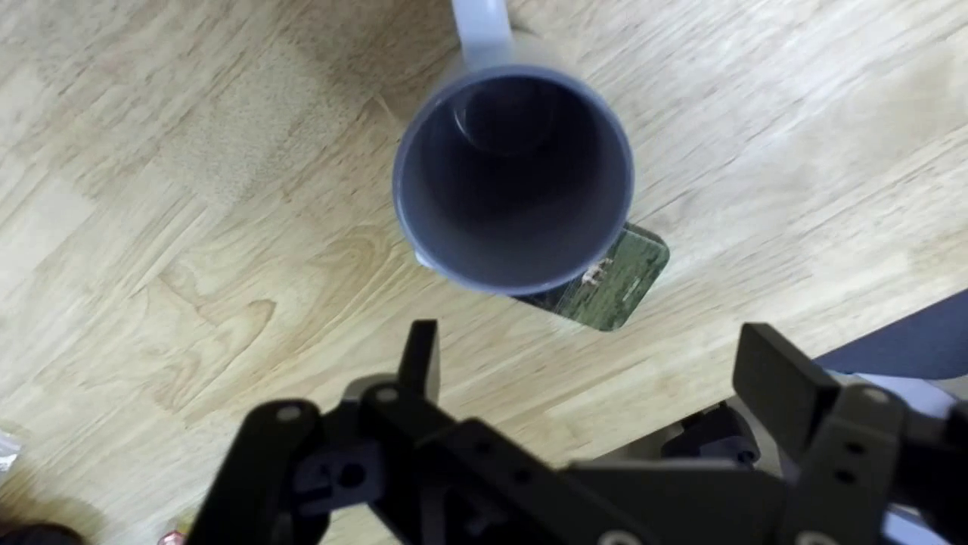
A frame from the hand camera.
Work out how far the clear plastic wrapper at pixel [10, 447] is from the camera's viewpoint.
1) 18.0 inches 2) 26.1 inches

1

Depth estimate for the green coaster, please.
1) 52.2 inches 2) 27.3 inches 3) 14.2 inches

3

